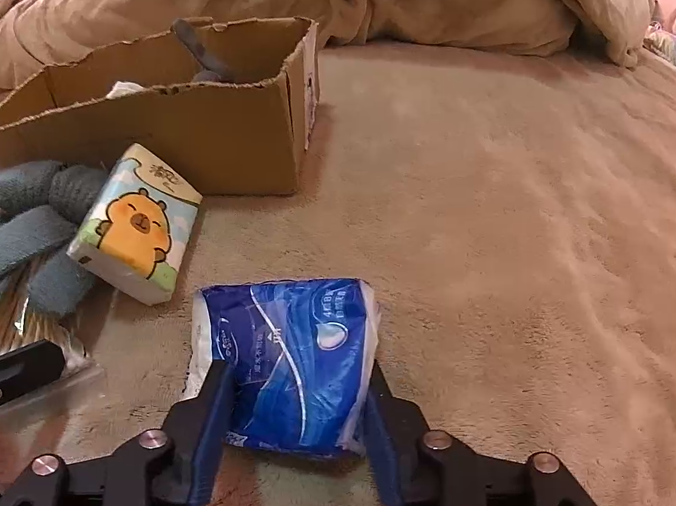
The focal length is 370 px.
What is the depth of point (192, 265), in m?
0.172
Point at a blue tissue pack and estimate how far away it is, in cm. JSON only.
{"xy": [300, 343], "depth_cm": 10.9}
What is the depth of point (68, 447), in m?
0.128
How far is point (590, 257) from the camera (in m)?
0.142
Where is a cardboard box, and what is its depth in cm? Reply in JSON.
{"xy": [239, 138], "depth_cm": 16.6}
